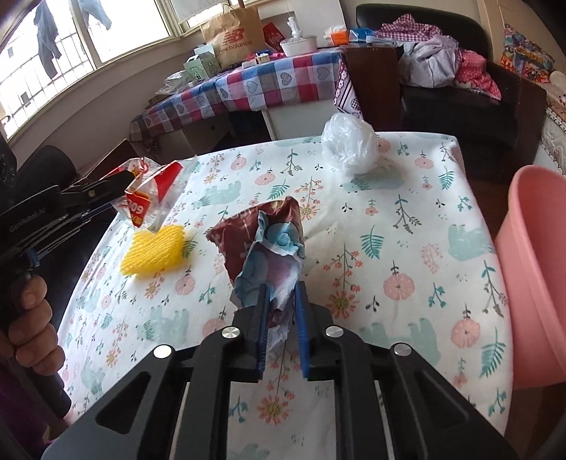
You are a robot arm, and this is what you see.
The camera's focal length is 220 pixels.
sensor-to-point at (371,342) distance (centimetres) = 12.1
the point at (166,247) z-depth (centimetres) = 20.0
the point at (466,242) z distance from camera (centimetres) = 13.3
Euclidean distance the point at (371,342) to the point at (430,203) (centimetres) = 13.5
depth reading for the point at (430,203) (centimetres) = 17.2
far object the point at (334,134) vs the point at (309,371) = point at (334,134)
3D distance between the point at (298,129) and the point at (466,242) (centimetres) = 95.8
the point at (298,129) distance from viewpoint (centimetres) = 96.0
